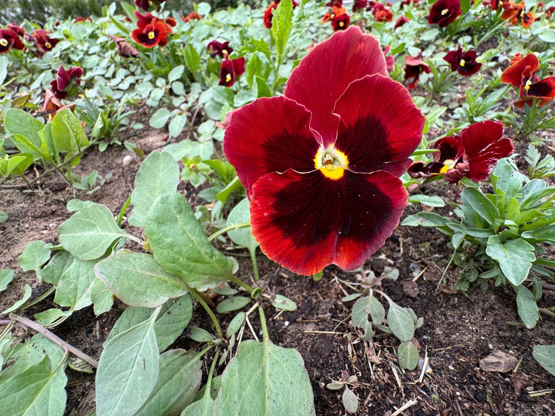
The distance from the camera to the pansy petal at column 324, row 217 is 4.4 inches.
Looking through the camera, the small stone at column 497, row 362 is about 5.1 inches away.
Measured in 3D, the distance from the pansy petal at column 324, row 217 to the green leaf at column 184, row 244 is 2.0 inches.
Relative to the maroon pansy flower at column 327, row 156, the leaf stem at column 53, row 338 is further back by 0.8 inches.
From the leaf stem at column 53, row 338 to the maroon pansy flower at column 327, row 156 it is 4.6 inches.
